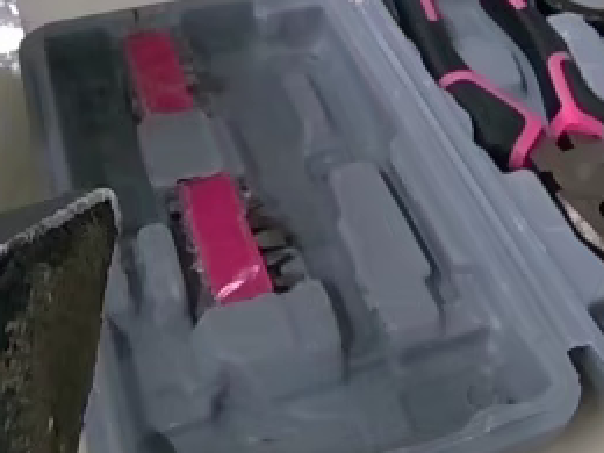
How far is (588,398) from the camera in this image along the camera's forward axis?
24.5cm

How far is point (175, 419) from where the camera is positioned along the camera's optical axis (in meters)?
0.24

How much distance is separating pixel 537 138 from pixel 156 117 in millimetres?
122

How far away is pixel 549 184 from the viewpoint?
0.921ft

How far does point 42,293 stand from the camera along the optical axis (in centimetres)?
8.1

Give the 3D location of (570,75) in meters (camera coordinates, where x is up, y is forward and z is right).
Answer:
(0.052, 0.305, 0.091)

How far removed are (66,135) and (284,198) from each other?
0.08 m

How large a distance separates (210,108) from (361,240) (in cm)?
8.1

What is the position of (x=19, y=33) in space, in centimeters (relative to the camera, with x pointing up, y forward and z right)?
(7.5, 35.5, -10.9)

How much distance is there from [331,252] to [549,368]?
0.233 ft

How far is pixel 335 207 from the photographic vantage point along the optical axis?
27.6cm

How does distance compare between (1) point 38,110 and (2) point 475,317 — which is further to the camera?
(1) point 38,110

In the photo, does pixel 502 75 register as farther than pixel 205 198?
Yes

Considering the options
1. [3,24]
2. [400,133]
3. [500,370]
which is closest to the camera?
[500,370]

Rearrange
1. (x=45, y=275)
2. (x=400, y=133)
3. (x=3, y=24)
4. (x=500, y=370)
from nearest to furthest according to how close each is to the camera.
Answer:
1. (x=45, y=275)
2. (x=500, y=370)
3. (x=400, y=133)
4. (x=3, y=24)

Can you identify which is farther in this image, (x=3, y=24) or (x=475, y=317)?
(x=3, y=24)

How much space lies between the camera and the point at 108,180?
0.948ft

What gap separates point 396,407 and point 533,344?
0.04m

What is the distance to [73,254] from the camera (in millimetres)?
91

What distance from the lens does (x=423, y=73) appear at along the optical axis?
1.003ft

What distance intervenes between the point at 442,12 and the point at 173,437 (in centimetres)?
18.9

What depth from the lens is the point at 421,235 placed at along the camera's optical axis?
26.8 cm

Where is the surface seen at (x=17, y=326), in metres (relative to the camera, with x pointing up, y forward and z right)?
(-0.008, 0.076, -0.023)
